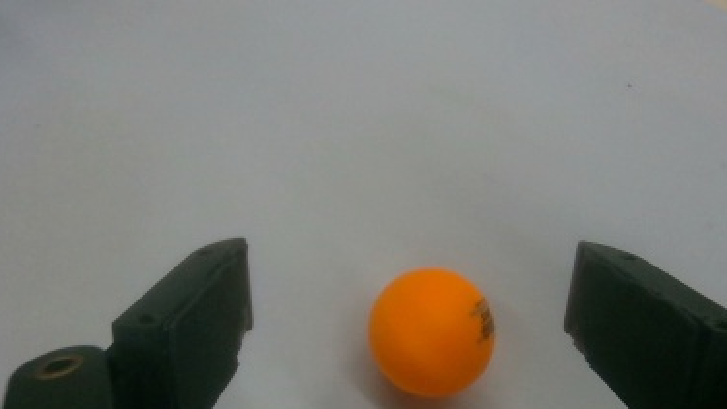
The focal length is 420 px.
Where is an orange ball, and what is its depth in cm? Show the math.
Location: (431, 316)
Endpoints: (431, 270), (431, 396)
Span in pixels = 396 − 270 = 126 px
Physical span ≈ 3.8 cm
Depth = focal length × physical span ÷ span in pixels = 420 × 3.8 ÷ 126 = 12.7 cm
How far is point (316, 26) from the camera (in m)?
0.260
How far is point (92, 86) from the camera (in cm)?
23.1
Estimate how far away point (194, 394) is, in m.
0.070
